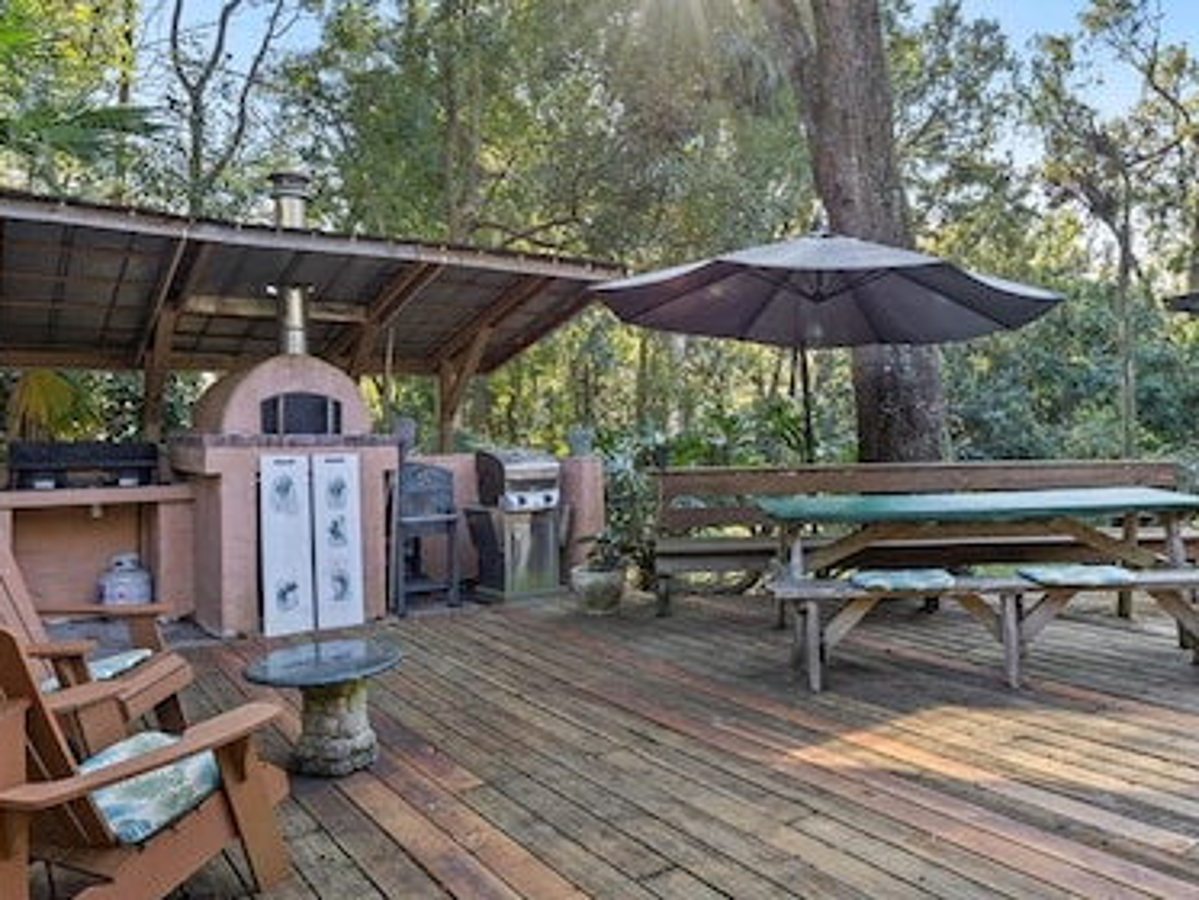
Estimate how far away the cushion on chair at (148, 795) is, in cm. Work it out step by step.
Edges: (100, 820), (212, 752)
True span ≈ 29.6 cm
Span in pixels = √((212 − 100)² + (820 − 752)²) = 131 px
Focal length ≈ 900 px
Depth = focal length × true span ÷ span in pixels = 900 × 29.6 ÷ 131 = 203.4 cm
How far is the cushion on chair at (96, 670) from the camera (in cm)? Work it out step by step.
Edges: (40, 677), (153, 654)
True span ≈ 38.2 cm
Span in pixels = √((153 − 40)² + (677 − 654)²) = 115 px
Depth = focal length × true span ÷ span in pixels = 900 × 38.2 ÷ 115 = 299.0 cm
